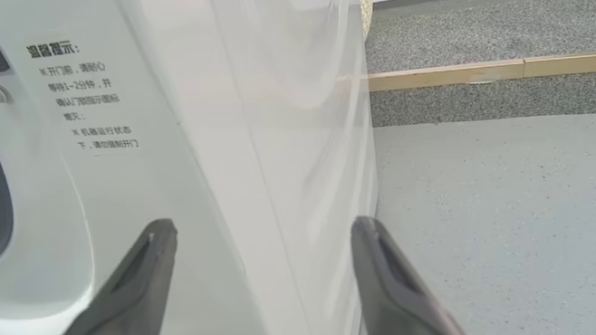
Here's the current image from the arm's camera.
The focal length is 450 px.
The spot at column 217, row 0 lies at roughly 175mm from the camera.
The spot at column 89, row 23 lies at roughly 132mm from the camera.
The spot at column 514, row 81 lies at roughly 717mm from the camera.
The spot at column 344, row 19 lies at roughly 426mm from the camera.
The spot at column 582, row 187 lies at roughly 626mm from the camera.
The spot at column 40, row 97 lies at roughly 155mm from the camera.
